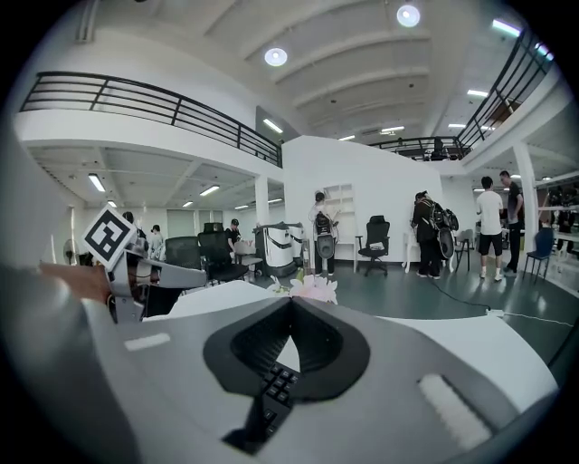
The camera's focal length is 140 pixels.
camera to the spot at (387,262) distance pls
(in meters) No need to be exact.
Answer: The spot at (387,262) sits about 2.47 m away.
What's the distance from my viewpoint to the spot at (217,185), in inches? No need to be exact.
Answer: The depth is 131 in.
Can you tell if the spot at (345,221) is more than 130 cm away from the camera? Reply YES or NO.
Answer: YES.
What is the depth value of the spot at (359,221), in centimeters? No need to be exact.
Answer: Looks like 275 cm.
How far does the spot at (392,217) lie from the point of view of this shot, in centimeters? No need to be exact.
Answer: It's about 240 cm away.
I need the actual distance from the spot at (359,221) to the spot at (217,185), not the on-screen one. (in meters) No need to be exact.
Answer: It's about 3.65 m.
